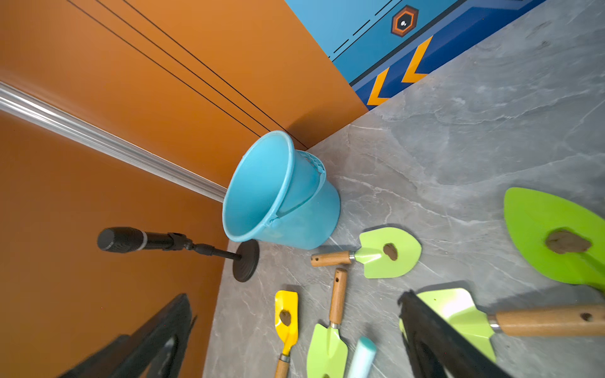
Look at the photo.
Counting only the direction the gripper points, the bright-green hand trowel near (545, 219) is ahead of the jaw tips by 137 mm.
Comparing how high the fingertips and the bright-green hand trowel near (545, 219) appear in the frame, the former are lower.
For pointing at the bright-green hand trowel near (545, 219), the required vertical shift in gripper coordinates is down.
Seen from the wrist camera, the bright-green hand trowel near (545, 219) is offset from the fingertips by 279 mm right.
